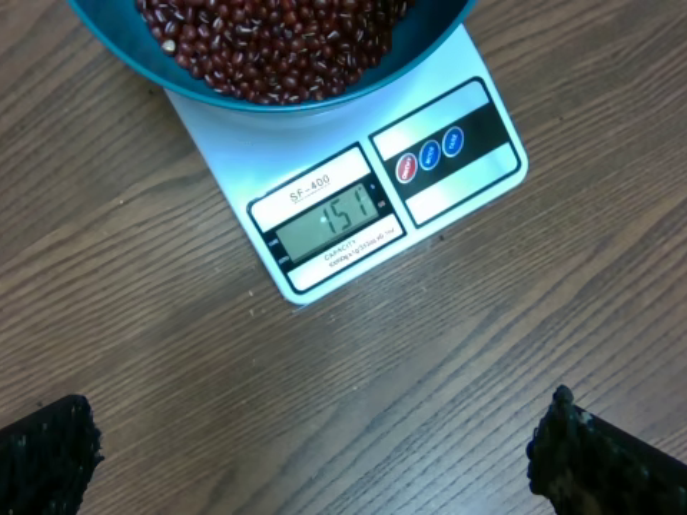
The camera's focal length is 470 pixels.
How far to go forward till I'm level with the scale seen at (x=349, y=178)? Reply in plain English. Looking down the gripper's axis, the fingertips are behind the scale by 6 inches.
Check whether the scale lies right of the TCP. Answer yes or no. yes
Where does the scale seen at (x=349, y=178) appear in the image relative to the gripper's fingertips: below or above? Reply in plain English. In the image, the scale seen at (x=349, y=178) is above the gripper's fingertips.
